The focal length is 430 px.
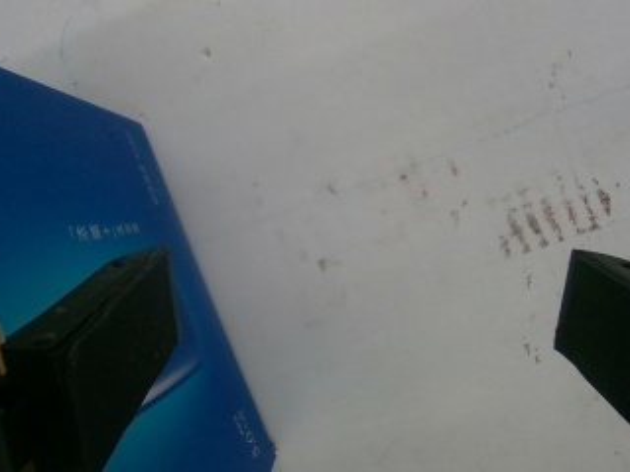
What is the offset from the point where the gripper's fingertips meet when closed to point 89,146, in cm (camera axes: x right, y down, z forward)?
(-12.3, -5.2, 10.0)

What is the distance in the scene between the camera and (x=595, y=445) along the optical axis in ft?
0.915

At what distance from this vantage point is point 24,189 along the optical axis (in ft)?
0.521

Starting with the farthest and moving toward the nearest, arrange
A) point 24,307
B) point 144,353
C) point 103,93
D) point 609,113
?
point 103,93, point 609,113, point 24,307, point 144,353

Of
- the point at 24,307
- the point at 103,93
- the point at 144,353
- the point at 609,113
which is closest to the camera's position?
the point at 144,353

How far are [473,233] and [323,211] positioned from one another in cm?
9.8

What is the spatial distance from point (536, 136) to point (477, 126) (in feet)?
0.121

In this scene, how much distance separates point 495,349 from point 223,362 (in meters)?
0.178

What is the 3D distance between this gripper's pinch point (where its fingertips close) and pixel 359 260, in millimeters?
170

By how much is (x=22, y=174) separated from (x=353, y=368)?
0.219 meters

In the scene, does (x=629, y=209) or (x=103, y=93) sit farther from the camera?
(x=103, y=93)

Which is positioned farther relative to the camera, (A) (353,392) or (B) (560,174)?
(A) (353,392)

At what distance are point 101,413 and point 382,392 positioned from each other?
0.247 m

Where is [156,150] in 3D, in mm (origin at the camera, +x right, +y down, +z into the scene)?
(-107, -58, 289)

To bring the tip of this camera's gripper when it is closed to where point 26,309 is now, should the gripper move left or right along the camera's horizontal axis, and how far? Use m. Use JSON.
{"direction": "left", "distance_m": 0.106}

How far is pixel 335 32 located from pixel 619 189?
204 mm

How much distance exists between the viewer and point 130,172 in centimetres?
24.5

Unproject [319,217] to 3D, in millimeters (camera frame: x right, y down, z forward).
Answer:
(3, -12, 282)

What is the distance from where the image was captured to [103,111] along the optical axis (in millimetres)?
242

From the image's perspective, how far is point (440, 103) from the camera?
0.878ft

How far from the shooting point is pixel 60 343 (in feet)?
0.204

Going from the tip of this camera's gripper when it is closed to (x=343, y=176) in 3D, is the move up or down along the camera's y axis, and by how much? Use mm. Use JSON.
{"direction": "up", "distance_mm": 47}

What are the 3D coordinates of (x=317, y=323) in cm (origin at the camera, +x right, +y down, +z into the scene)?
(0.2, 5.9, 28.9)

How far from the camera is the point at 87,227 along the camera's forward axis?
0.616ft

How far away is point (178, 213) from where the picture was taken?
0.953 ft

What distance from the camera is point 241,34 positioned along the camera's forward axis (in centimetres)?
27.7

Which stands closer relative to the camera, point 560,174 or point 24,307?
point 24,307
